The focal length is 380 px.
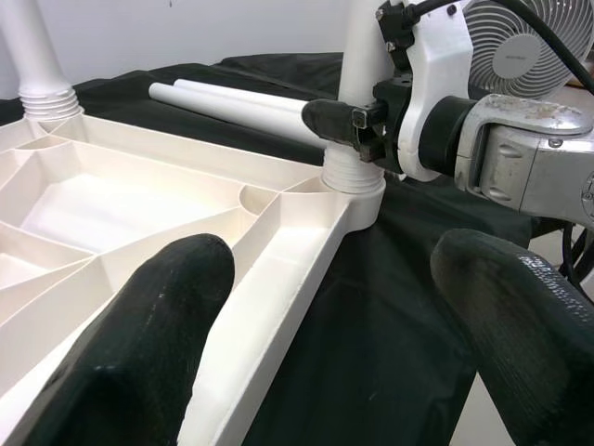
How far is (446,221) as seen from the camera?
35.5 cm

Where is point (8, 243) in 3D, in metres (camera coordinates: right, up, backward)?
(-0.215, -0.016, -0.271)

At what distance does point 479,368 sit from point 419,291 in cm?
20.2

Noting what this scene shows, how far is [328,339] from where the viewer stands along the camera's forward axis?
0.787 feet

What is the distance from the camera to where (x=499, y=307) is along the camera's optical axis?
0.245 feet

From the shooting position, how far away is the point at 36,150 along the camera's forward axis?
0.34 m

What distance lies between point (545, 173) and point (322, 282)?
0.16 metres

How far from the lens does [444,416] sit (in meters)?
0.20

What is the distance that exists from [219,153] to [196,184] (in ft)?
0.14

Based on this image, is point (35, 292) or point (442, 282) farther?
point (35, 292)

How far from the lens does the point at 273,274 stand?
265 mm

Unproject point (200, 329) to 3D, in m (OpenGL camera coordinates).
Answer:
(-0.022, -0.023, -0.080)

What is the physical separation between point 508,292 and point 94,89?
61.4cm

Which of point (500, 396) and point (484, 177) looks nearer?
point (500, 396)

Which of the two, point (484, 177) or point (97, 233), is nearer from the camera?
point (484, 177)

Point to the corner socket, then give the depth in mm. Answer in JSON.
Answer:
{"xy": [353, 181], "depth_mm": 299}

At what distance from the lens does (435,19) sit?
201 millimetres

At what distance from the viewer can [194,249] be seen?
0.276 ft
